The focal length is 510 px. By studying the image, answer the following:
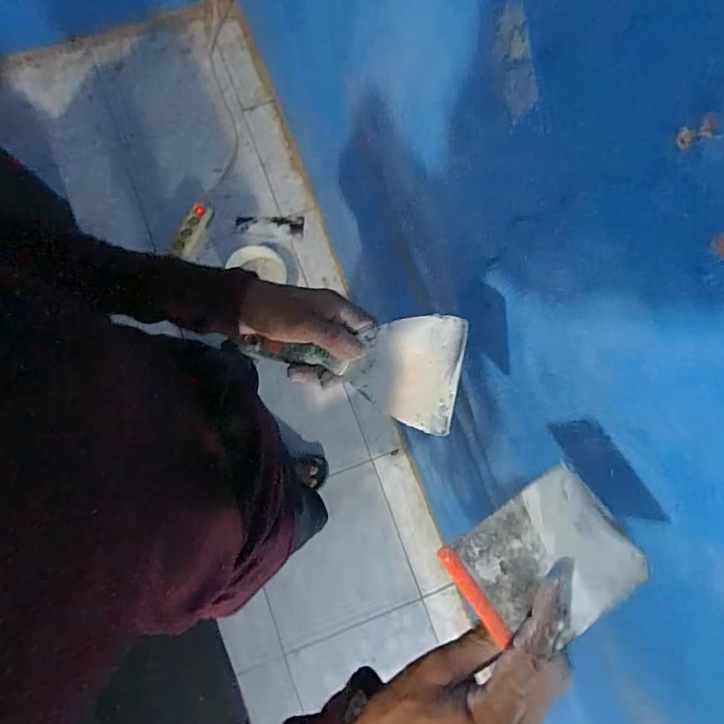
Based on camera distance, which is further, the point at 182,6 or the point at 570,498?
the point at 182,6

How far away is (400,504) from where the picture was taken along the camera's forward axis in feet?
4.79

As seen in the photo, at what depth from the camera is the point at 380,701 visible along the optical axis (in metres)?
0.30

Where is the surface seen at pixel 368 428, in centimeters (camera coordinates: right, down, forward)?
(1.8, 19.2, 146.6)

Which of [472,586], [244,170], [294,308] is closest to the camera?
[472,586]

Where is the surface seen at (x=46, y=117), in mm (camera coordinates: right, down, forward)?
(-1097, -850, 1767)

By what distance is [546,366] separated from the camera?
44.2cm

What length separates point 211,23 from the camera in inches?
72.79

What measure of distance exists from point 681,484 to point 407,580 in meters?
1.22

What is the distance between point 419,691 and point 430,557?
1231 millimetres

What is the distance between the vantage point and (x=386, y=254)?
1.21m

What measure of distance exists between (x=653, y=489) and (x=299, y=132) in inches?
76.64

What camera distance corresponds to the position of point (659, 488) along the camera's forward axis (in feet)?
1.14

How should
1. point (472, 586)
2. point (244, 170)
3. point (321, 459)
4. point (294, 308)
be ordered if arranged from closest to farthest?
point (472, 586) < point (294, 308) < point (321, 459) < point (244, 170)

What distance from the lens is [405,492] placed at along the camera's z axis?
1442 mm

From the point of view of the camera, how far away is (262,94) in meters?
1.74

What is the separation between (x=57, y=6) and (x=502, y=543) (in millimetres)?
2296

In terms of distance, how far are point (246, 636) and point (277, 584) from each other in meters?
0.15

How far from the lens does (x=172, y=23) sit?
185.2cm

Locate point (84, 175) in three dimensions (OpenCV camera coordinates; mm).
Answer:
(-948, -638, 1739)

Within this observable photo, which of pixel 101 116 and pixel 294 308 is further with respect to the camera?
pixel 101 116

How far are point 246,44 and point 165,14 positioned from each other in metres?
0.37
